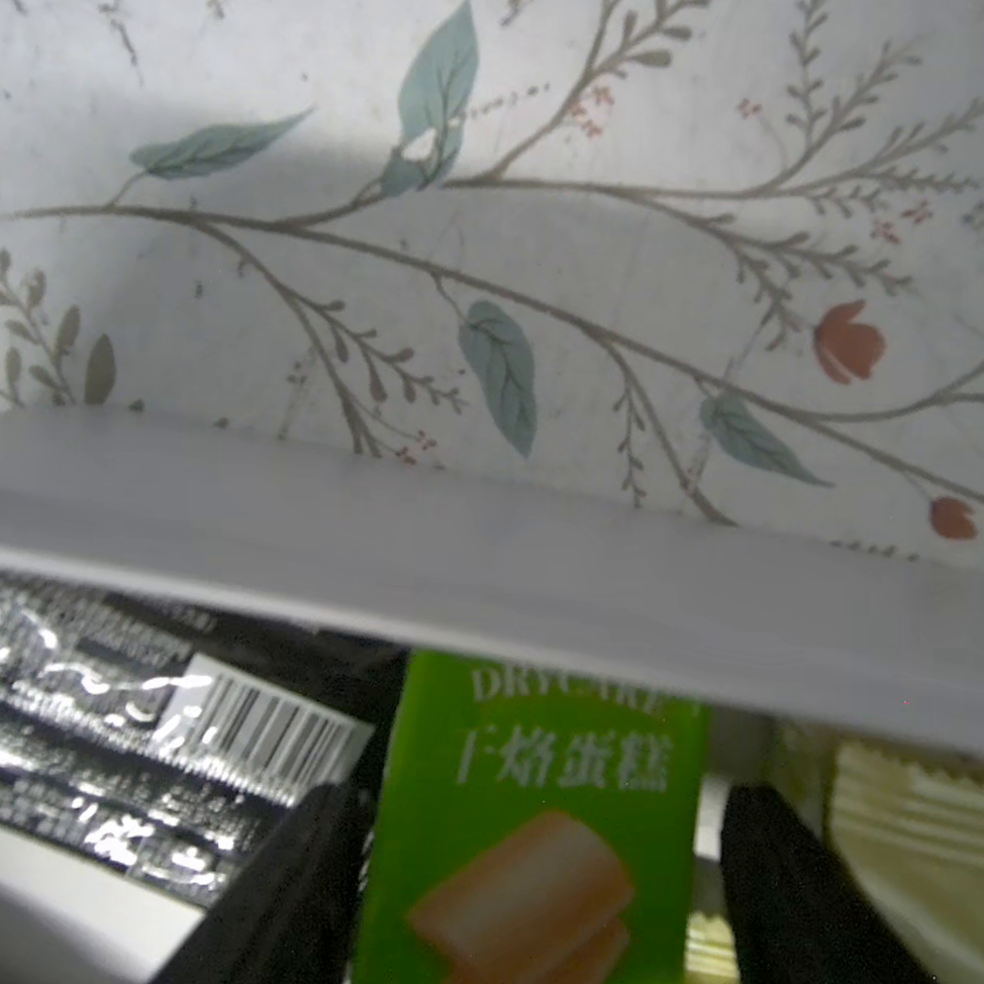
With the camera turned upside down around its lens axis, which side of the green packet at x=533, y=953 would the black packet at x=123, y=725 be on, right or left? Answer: right
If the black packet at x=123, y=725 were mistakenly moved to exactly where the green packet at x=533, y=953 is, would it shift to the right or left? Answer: right
